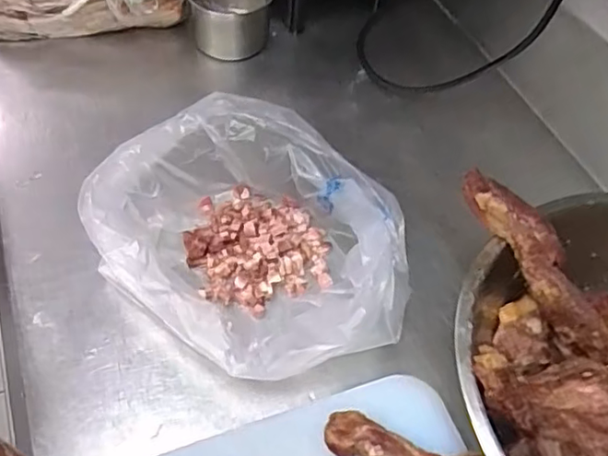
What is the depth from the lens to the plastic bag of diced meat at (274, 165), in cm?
56.8
